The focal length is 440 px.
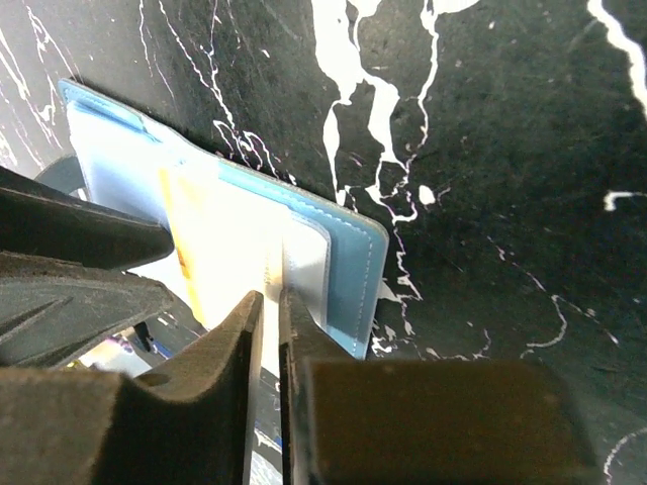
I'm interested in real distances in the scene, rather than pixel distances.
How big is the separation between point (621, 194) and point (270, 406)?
22.0cm

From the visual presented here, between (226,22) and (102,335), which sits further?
(102,335)

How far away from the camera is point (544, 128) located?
7.8 centimetres

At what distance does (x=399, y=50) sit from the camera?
8.5 centimetres

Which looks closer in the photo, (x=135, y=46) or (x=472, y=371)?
(x=472, y=371)

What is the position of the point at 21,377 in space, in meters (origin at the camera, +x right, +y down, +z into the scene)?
(-0.023, 0.010, 0.031)

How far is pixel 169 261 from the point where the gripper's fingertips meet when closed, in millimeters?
79

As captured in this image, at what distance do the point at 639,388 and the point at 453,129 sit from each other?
6.6 cm

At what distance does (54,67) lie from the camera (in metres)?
0.181

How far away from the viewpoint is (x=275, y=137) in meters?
0.120

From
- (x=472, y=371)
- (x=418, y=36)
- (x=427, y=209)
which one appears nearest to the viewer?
(x=472, y=371)

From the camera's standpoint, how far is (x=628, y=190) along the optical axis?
0.247 ft

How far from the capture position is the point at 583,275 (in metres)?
0.088

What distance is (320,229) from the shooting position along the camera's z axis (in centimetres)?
12.8

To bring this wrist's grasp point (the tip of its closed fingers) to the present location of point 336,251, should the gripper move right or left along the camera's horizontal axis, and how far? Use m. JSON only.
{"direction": "right", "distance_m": 0.022}

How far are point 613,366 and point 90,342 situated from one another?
6.38 inches

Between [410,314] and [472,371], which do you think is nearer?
[472,371]

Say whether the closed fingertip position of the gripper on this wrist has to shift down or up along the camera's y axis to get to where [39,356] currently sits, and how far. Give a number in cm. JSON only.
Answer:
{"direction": "down", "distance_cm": 2.4}

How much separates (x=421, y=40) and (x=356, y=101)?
2.0 centimetres

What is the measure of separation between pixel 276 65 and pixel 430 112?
41mm

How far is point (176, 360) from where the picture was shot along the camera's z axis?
0.083 metres

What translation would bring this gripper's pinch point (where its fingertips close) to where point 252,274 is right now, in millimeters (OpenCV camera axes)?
(-8, -7, 16)

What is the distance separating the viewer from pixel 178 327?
290mm

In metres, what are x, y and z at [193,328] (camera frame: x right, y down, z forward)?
(-0.081, 0.054, 0.267)

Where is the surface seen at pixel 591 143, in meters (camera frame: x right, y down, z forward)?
(0.044, -0.016, 0.075)

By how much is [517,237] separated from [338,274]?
5.6cm

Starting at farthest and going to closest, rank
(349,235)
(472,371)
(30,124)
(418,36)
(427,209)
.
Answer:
(30,124), (349,235), (427,209), (418,36), (472,371)
